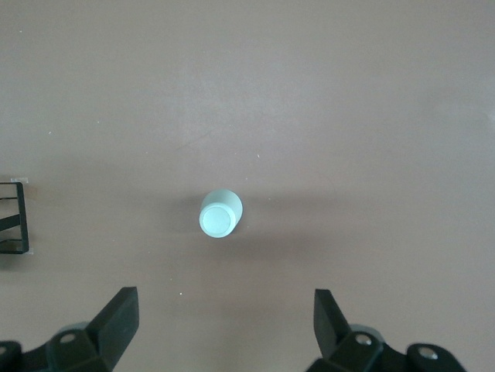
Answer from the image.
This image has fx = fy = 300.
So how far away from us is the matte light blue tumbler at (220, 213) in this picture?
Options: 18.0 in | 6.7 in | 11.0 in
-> 18.0 in
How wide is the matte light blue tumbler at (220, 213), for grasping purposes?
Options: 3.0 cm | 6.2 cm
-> 6.2 cm
